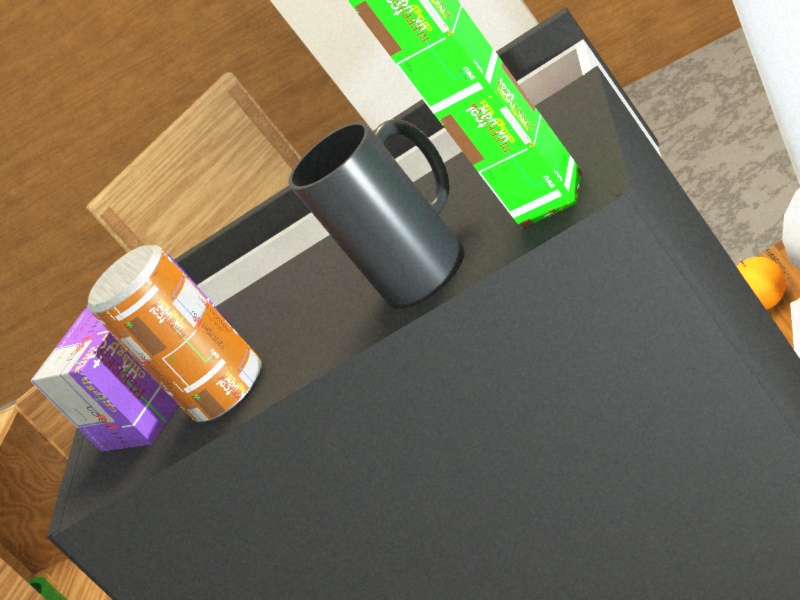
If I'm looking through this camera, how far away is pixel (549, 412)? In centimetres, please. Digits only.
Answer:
112.9
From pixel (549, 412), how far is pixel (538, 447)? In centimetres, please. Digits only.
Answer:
3.1
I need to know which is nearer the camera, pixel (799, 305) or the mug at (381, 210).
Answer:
mug at (381, 210)
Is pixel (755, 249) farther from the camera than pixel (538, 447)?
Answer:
Yes.
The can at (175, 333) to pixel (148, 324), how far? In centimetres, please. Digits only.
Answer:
2.0
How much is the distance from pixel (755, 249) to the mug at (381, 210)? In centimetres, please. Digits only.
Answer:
238.5
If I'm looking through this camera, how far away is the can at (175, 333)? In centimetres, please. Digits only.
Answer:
112.1
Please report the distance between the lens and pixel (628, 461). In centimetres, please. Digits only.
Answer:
115.2
